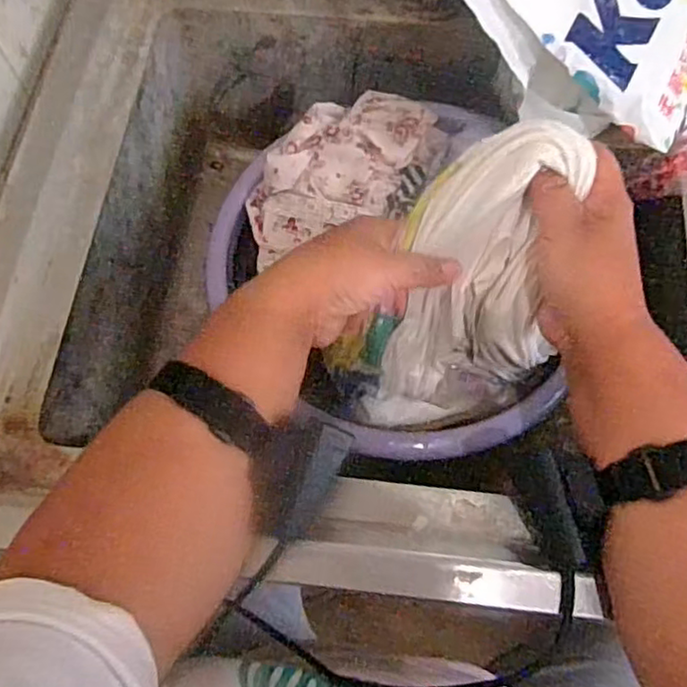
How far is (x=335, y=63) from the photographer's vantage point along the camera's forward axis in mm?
625

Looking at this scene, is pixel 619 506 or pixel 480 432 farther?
pixel 480 432

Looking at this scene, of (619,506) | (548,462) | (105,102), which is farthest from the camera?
(105,102)

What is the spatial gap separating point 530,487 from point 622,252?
199 millimetres

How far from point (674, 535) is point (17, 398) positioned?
410 millimetres

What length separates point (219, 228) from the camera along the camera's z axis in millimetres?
557

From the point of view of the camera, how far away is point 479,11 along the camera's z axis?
0.46 meters

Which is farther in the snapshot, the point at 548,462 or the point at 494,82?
the point at 494,82

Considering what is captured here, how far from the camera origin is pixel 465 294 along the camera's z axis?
0.44 m

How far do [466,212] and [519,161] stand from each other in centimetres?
4.3

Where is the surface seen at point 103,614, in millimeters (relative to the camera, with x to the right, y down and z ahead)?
(-116, 131, 315)

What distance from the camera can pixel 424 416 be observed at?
53.1 cm

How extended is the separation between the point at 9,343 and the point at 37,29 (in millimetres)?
305

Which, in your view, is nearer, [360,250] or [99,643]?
[99,643]

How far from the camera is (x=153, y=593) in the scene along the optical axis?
0.36 meters

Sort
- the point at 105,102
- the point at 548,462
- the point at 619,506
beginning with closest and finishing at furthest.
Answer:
the point at 619,506 → the point at 548,462 → the point at 105,102

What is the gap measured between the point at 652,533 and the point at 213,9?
21.43 inches

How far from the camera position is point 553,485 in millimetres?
482

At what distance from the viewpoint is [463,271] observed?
0.43 m

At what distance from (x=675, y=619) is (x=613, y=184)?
24.3 cm

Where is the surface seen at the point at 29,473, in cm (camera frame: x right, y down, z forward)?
(-20.4, 8.5, 42.3)

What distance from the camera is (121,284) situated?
0.56m

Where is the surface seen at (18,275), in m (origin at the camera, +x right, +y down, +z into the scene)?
(-0.233, -0.048, 0.467)
